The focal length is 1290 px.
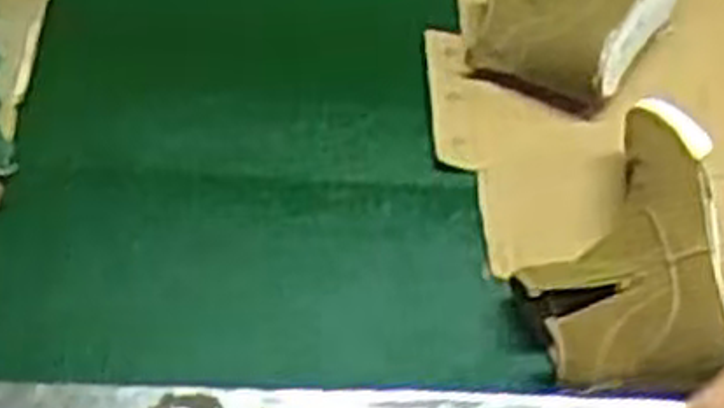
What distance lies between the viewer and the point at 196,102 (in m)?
1.194

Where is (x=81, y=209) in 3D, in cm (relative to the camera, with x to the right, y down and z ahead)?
(-24.1, 0.5, 110.4)

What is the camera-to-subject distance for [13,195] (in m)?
1.093

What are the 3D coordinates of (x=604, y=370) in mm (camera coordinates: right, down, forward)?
(179, 123, 985)

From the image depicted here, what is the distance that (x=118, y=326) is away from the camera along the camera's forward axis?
3.527 feet

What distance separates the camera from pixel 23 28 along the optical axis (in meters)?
1.267

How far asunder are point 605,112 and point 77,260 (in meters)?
0.500

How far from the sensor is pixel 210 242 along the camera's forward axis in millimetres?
1114

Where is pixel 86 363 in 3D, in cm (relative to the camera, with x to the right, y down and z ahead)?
(-22.3, 12.8, 104.8)

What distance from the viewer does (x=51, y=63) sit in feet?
4.340

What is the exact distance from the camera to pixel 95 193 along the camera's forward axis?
1.113 metres

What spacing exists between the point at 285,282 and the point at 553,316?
231mm

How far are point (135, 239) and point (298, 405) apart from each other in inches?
10.08

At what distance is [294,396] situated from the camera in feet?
3.050

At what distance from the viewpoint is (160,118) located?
1182mm

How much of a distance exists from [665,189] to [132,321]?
17.83 inches
